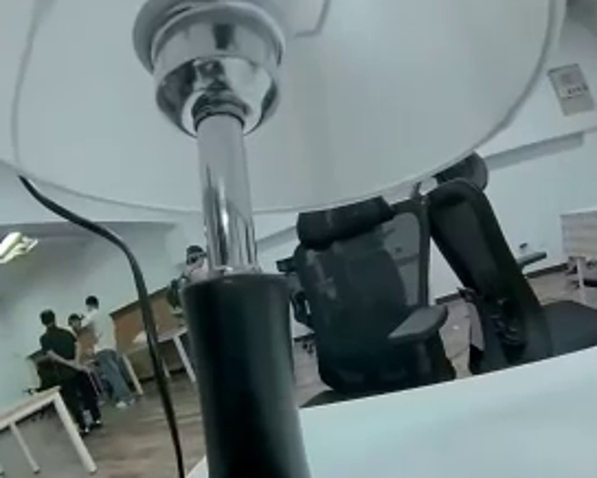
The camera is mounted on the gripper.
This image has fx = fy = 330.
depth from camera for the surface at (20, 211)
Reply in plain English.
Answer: 2.5 m.
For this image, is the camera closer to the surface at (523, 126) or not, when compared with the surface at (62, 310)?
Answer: yes
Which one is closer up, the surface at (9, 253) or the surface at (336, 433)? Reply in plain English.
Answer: Should be the surface at (336, 433).
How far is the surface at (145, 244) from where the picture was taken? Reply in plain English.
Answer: The depth is 4.5 m.
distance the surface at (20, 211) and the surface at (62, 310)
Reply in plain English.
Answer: I'd say 2.7 m.
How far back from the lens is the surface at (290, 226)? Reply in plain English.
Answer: 4.3 m, roughly.
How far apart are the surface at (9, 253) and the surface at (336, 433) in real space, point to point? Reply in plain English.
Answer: It comes to 6.0 m.
